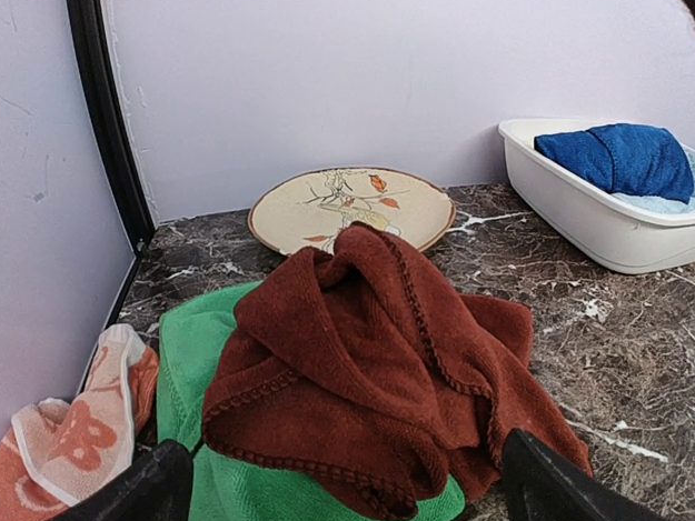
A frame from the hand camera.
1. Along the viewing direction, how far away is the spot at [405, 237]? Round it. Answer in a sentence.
It's roughly 35cm from the lens.
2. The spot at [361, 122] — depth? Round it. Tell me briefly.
Looks like 44cm.
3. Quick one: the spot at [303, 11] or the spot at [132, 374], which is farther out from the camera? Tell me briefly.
Looks like the spot at [303, 11].
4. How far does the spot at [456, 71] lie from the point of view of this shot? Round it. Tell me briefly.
42cm.
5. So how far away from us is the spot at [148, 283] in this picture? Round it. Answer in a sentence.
It's roughly 32cm from the lens.
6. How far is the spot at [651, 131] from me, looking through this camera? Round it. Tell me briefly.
Depth: 29cm.
